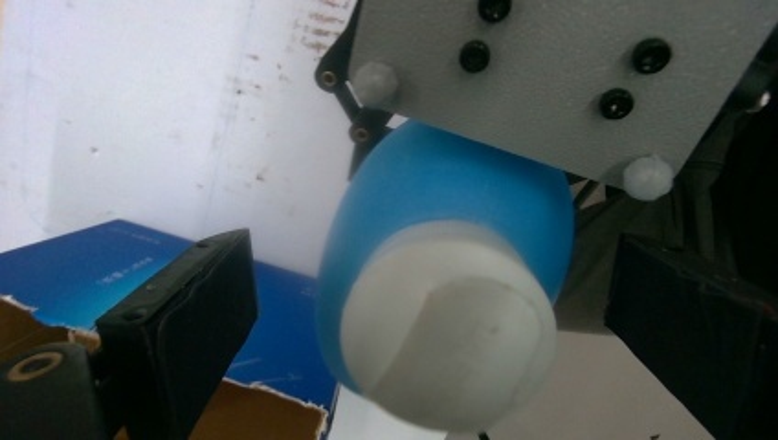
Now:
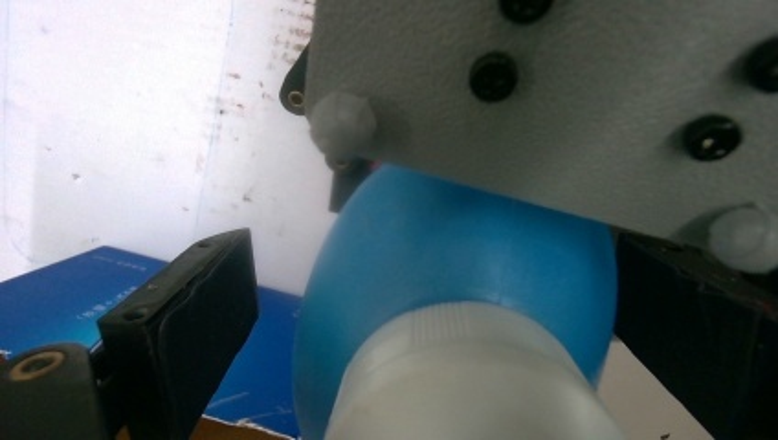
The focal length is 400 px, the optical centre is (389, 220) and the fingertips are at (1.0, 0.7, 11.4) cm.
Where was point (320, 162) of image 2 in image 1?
[336, 140]
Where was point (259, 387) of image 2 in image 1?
[270, 355]
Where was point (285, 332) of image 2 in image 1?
[298, 308]
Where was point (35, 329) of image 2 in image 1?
[56, 291]
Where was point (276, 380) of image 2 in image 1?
[287, 349]
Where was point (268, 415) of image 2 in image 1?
[280, 380]
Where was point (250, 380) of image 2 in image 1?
[262, 348]
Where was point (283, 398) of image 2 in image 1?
[292, 366]
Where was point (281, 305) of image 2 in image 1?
[292, 283]
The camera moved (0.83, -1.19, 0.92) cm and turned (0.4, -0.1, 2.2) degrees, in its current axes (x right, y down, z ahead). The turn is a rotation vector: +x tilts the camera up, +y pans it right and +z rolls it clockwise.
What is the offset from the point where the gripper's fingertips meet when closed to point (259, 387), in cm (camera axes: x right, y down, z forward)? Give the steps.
Same point in image 1: (270, 355)
Lens distortion: small
With the camera's turn undone = (270, 355) rotated by (-0.4, 0.1, -2.2) degrees = (276, 363)
Shift in y = 363 - 387 = -24 px
Pixels from centre = 363 - 220 = 143 px
Depth = (focal length × move down - pixels from centre × move ahead) / shift = (400 × (-1.19) - 143 × 0.92) / (-24) = (-476 - 131.56) / (-24) = -607.56 / (-24) = 25.3 cm
Right of the camera ≈ -8.3 cm
Down from the camera ≈ 10.7 cm
From the fingertips = (right, down, depth) - fingertips = (-8.3, 10.7, 25.3) - (1.0, 0.7, 11.4) = (-9.3, 10.0, 13.9) cm
If I closed now, would that point be between the fingertips? no
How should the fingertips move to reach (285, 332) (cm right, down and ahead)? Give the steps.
Same point in image 1: (298, 308)
Lens distortion: small
With the camera's turn undone = (298, 308) rotated by (-0.4, 0.1, -2.2) degrees = (302, 314)
Shift in y = 314 - 332 = -18 px
Pixels from centre = 314 - 220 = 94 px
Depth = (focal length × move down - pixels from centre × move ahead) / shift = (400 × (-1.19) - 94 × 0.92) / (-18) = (-476 - 86.48) / (-18) = -562.48 / (-18) = 31.2 cm
Right of the camera = (x - centre x) × depth / focal length = (285 - 389) × 31.2 / 400 = -8.1 cm
Down from the camera = (y - centre y) × depth / focal length = (332 - 220) × 31.2 / 400 = 8.7 cm
From the fingertips = (right, down, depth) - fingertips = (-8.1, 8.7, 31.2) - (1.0, 0.7, 11.4) = (-9.1, 8.0, 19.8) cm
If I closed now, would that point be between the fingertips? no
